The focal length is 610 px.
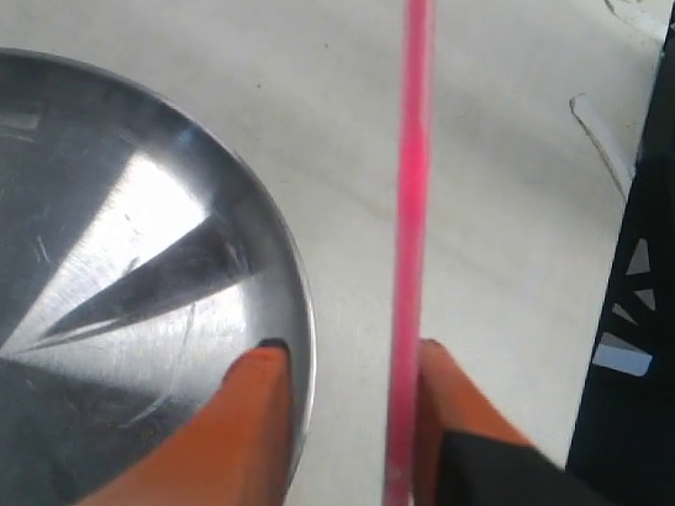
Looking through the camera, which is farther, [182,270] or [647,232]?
[647,232]

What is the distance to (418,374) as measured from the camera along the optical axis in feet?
0.34

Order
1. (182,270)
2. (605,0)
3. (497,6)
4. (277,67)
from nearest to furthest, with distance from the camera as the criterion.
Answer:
(182,270)
(277,67)
(497,6)
(605,0)

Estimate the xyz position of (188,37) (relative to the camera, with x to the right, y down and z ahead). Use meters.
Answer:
(-0.076, -0.109, 0.306)

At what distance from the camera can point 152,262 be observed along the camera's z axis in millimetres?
274

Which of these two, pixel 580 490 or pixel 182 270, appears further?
pixel 182 270

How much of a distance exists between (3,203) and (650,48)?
41.2 cm

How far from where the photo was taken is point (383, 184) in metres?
0.32

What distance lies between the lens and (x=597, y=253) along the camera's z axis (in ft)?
1.19

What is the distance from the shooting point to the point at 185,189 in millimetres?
284

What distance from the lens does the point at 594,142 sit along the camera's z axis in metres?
0.38

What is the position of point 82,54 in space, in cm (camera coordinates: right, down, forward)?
(-12.0, -9.3, 28.6)

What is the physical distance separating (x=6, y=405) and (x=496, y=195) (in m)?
0.26

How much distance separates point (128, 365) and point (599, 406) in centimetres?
38.1

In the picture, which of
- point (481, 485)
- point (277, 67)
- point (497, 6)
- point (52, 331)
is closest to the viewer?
point (481, 485)

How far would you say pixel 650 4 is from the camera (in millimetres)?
431

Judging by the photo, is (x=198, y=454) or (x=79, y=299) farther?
(x=79, y=299)

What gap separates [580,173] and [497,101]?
0.07 metres

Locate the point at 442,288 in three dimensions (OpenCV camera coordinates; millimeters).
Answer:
(56, 19, 322)

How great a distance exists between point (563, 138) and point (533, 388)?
0.15m

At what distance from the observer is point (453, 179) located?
34.0 cm

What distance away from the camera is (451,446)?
8.3 centimetres

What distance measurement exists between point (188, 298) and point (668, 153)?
0.972ft
